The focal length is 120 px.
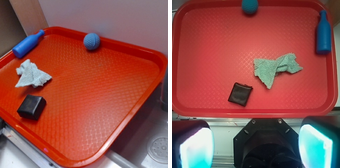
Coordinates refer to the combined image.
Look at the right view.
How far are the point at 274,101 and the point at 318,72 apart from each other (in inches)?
5.40

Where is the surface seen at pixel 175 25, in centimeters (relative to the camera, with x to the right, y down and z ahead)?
(-21.1, -15.4, 27.9)

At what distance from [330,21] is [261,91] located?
259 mm

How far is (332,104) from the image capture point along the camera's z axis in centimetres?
27.7

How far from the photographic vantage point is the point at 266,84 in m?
0.274

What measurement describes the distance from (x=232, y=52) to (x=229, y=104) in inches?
5.11

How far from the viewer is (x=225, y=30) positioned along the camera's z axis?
0.962ft

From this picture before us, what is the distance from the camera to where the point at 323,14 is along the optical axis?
0.280m

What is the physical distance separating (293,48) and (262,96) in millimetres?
146

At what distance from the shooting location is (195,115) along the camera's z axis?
0.869 ft

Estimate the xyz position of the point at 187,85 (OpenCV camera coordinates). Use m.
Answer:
(-0.170, 0.004, 0.279)

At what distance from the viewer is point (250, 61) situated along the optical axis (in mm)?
290

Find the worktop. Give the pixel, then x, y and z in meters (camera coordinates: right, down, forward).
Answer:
(243, 120), at (-0.029, 0.091, 0.281)

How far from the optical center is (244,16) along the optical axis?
298 mm

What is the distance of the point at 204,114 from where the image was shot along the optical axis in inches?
10.43
